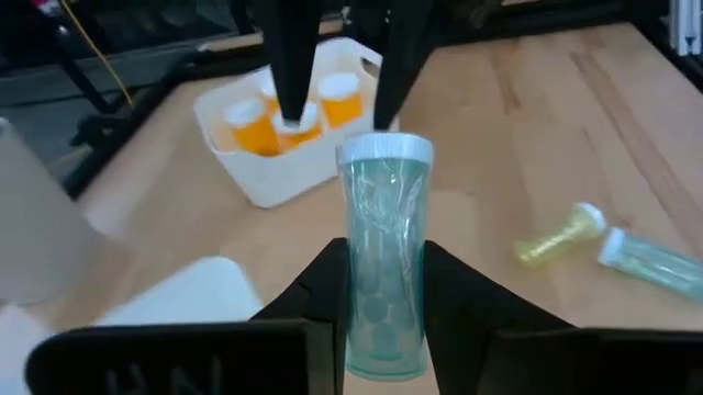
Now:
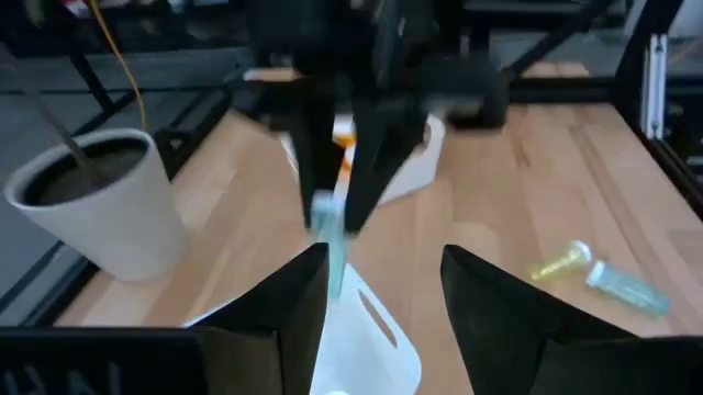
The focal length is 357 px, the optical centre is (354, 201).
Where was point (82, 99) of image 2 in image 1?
[76, 104]
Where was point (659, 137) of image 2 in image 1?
[696, 51]
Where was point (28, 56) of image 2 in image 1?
[24, 67]
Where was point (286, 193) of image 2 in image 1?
[221, 177]
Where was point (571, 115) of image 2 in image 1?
[576, 42]
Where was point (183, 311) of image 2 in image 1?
hidden
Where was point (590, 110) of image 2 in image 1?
[600, 32]
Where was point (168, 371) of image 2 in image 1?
on the gripper
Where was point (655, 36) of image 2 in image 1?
out of view
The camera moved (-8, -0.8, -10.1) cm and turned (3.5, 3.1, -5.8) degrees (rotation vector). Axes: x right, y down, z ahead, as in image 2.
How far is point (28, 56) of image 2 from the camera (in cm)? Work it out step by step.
Match in image 1: (24, 67)
Lens distortion: small
Without the rotation = (24, 67) rotated by (-3.5, -3.1, 5.8) degrees = (10, 51)
Parallax in x = 10 - 28 = -18 px
Pixels from centre = 10 - 354 = -344 px
Depth = (focal length * move right - pixels from centre * move ahead) / parallax = (357 * (-8) - (-344) * (-10.1)) / (-18) = (-2856 - 3474.4) / (-18) = -6330.4 / (-18) = 351.7 cm
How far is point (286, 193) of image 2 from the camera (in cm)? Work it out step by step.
Match in image 1: (221, 177)
Lens distortion: small
Without the rotation = (221, 177) rotated by (-3.5, -3.1, 5.8) degrees = (201, 184)
Parallax in x = 201 - 286 = -85 px
Pixels from centre = 201 - 354 = -153 px
Depth = (focal length * move right - pixels from centre * move ahead) / parallax = (357 * (-8) - (-153) * (-10.1)) / (-85) = (-2856 - 1545.3) / (-85) = -4401.3 / (-85) = 51.8 cm
